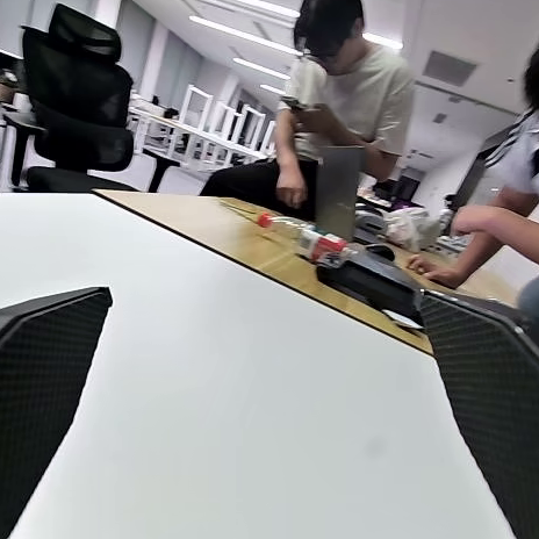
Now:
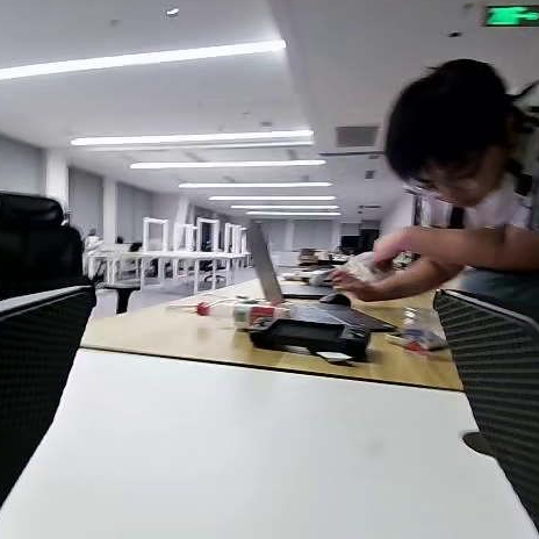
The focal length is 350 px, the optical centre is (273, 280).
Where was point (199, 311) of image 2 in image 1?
[259, 222]
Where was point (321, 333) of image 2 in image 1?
[391, 291]
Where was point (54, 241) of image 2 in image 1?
[101, 81]
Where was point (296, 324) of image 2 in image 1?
[366, 273]
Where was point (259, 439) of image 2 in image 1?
[353, 395]
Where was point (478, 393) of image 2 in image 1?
on the gripper
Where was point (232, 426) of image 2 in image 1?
[323, 371]
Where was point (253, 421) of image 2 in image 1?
[341, 371]
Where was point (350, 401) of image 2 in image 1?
[427, 378]
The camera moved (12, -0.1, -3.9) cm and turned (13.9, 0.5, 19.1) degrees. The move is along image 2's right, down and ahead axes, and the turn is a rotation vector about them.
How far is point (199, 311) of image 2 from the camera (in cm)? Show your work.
Same point in image 1: (259, 222)
Lens distortion: small
With the camera's turn undone = (259, 222) rotated by (-13.9, -0.5, -19.1) degrees = (252, 314)
Shift in x = 252 - 199 = 53 px
Pixels from centre = 252 - 273 = -21 px
Depth = (focal length * move right - pixels from centre * move ahead) / shift = (350 * 12 - (-21) * (-3.9)) / 53 = (4200 - 81.9) / 53 = 4118.1 / 53 = 77.7 cm
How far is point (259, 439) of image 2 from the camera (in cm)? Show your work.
Same point in image 1: (353, 395)
Lens distortion: small
With the camera's turn undone = (353, 395) rotated by (-13.9, -0.5, -19.1) degrees = (410, 460)
Shift in x = 410 - 259 = 151 px
Pixels from centre = 410 - 273 = 137 px
Depth = (focal length * move right - pixels from centre * move ahead) / shift = (350 * 12 - 137 * (-3.9)) / 151 = (4200 - (-534.3)) / 151 = 4734.3 / 151 = 31.4 cm
